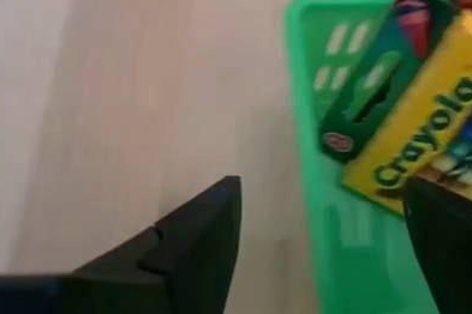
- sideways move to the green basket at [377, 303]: 2.2cm to the right
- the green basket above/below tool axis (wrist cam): 5.6cm down
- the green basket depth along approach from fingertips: 1.7cm
